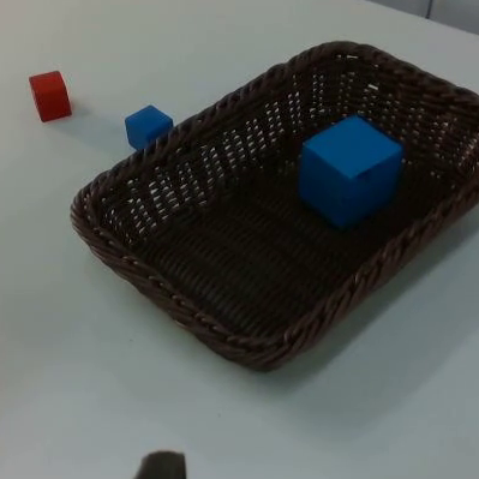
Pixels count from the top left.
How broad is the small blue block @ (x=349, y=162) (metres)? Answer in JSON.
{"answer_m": 0.076}
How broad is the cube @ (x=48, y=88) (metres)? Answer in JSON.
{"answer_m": 0.030}
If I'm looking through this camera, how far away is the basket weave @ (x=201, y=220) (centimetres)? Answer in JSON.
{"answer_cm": 54.9}
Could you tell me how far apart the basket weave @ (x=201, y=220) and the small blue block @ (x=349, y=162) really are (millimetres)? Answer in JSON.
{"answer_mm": 117}
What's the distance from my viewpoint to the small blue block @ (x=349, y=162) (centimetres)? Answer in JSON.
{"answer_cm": 50.0}
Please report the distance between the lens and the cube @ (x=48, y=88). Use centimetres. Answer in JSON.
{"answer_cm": 64.6}
